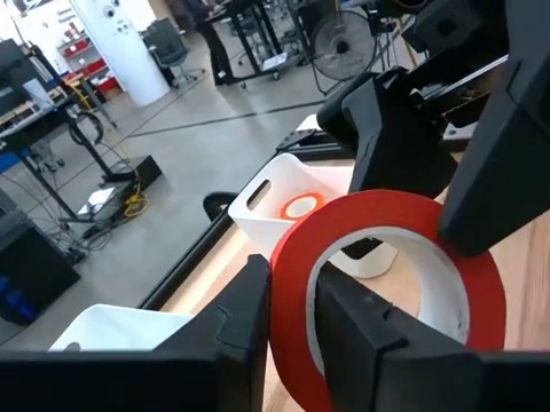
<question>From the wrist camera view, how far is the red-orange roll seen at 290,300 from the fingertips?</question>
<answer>About 1.5 centimeters straight-line.</answer>
